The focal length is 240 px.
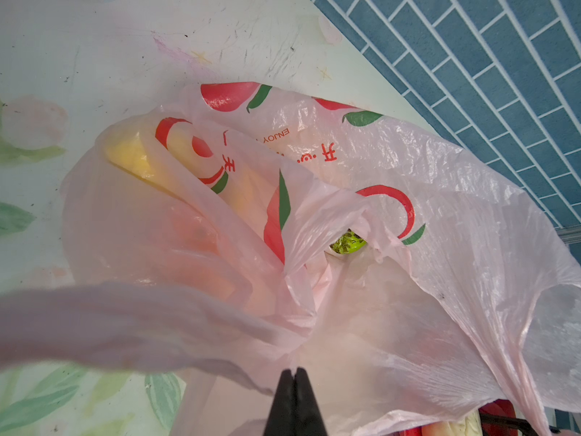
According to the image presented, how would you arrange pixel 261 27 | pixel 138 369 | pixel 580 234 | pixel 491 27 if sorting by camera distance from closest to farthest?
pixel 138 369, pixel 261 27, pixel 491 27, pixel 580 234

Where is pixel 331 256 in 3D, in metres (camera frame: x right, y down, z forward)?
(0.052, 0.048, 0.310)

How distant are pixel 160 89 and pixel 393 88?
0.44 meters

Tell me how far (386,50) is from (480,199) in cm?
39.9

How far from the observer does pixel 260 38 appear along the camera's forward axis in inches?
14.54

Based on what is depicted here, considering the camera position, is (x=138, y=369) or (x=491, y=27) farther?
(x=491, y=27)

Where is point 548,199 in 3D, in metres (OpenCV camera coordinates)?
(0.697, -0.045, 0.659)

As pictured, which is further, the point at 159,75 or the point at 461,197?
the point at 159,75

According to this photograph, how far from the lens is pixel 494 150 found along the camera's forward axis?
59.5 centimetres

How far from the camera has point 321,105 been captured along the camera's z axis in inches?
8.79

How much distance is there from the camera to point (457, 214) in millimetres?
219

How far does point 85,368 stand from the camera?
0.18m

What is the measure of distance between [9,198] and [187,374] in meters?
0.19

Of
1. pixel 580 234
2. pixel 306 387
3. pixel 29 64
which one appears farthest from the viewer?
pixel 580 234

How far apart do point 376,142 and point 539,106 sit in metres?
0.51

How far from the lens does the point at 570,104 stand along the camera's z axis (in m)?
0.48

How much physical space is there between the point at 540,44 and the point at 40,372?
745 millimetres

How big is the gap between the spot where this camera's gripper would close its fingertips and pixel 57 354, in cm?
18.9

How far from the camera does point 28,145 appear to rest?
20.4 cm

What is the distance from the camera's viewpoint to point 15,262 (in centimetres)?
18.0

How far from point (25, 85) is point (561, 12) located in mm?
678

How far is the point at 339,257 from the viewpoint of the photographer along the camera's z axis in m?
0.31

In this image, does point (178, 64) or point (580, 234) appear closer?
point (178, 64)

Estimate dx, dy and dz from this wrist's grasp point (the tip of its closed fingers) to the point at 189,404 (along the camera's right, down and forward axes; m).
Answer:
(-0.085, 0.090, 0.107)

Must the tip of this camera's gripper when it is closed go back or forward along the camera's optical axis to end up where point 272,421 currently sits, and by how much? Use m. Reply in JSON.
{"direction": "back", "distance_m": 0.026}

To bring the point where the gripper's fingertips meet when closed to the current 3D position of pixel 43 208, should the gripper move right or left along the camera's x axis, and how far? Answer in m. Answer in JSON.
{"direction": "left", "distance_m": 0.197}

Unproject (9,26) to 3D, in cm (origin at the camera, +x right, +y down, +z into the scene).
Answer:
(-23.8, -15.2, 22.4)
